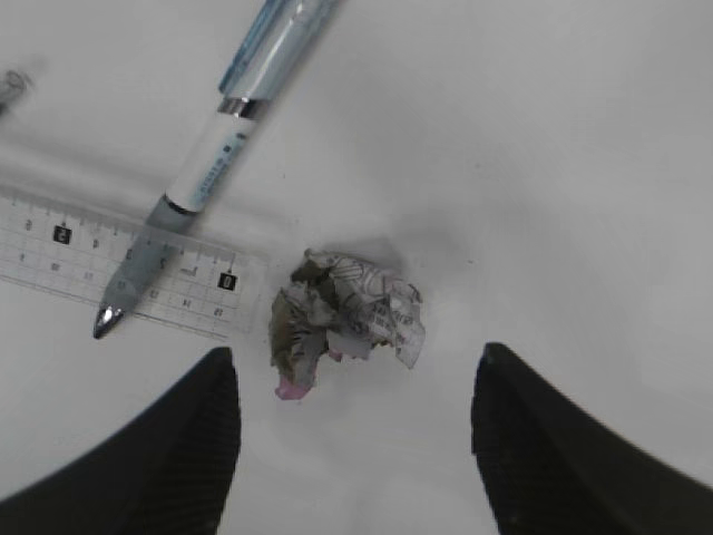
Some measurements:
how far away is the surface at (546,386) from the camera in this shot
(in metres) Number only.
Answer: 0.098
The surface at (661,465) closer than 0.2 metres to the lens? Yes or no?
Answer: Yes
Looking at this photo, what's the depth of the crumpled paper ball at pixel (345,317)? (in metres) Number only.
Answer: 0.170
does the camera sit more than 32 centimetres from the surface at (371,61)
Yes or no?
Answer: No
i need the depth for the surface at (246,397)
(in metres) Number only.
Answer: 0.196
